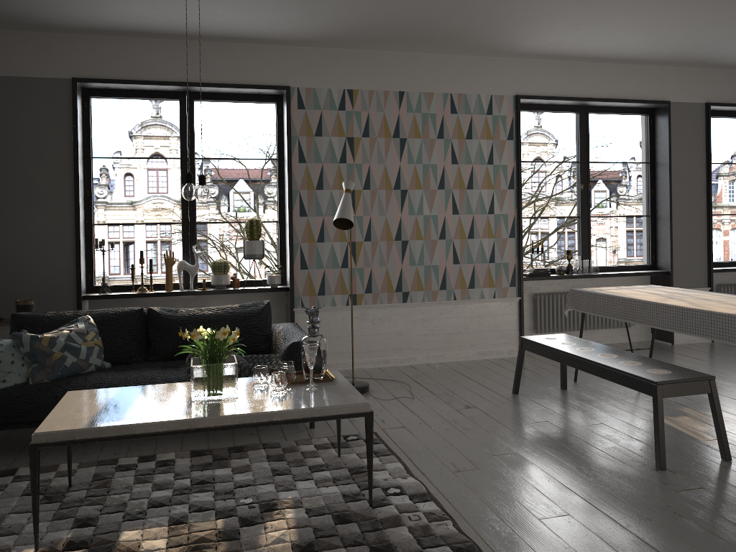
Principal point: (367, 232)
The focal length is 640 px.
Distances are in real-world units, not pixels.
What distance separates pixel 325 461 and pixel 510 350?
10.7ft

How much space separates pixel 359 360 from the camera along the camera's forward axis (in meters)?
5.98

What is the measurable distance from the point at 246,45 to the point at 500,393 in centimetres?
371

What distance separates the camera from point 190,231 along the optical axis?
228 inches

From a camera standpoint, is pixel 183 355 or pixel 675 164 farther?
pixel 675 164

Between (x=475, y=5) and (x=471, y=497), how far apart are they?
3499mm

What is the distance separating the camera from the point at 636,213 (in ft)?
140

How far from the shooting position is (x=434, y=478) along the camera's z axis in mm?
3335

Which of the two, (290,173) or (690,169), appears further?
(690,169)

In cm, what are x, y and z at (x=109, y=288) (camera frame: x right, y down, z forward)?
(-228, 49, 561)

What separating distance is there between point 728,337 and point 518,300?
9.03 ft

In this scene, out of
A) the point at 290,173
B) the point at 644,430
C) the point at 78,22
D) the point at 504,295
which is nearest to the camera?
the point at 644,430

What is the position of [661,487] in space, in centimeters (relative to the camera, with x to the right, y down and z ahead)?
(146, 127, 317)

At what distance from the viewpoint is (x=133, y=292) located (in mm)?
5582

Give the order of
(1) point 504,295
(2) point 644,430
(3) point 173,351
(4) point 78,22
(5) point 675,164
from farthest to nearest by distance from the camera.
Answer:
(5) point 675,164
(1) point 504,295
(4) point 78,22
(3) point 173,351
(2) point 644,430

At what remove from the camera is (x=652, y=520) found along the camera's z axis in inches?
111

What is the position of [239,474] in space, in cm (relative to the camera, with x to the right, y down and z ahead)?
(-69, 130, 341)

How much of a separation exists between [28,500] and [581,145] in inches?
230

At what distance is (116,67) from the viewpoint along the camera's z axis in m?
5.44

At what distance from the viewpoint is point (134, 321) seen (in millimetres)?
4454

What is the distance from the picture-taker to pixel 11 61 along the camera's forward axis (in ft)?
17.2

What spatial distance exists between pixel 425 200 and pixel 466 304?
1.11 meters

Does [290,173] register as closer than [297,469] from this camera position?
No
